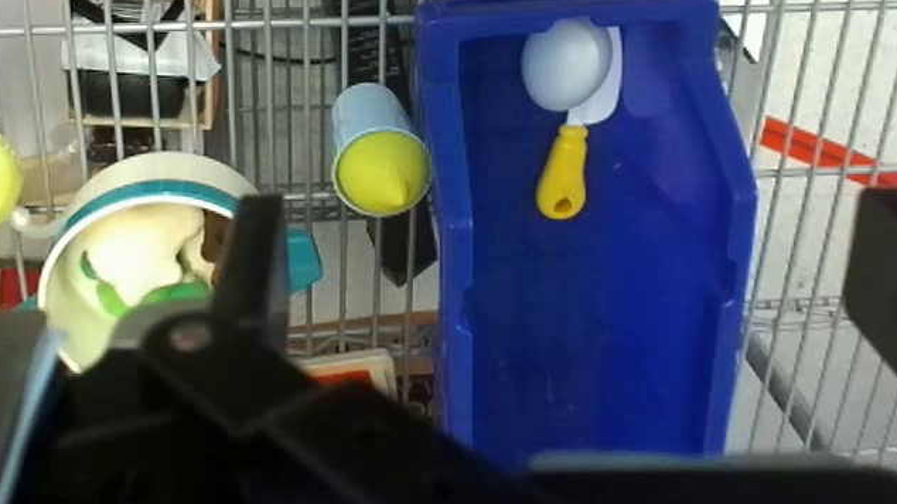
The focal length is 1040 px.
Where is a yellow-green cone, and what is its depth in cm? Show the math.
Pixel: (384, 162)
Opposite edges: (382, 130), (382, 215)
Apparent span = 215 − 130 = 85 px
True span ≈ 4.0 cm
Distance from the camera = focal length × true span / apparent span = 1040 × 4.0 / 85 = 48.9 cm
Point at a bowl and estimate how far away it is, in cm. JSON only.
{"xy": [147, 179], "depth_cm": 52.1}
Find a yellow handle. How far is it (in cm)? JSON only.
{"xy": [562, 179], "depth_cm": 56.2}
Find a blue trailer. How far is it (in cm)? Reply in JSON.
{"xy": [583, 331], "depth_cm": 61.8}
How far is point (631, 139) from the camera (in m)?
0.553
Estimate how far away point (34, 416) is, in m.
0.101
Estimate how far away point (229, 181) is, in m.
0.540
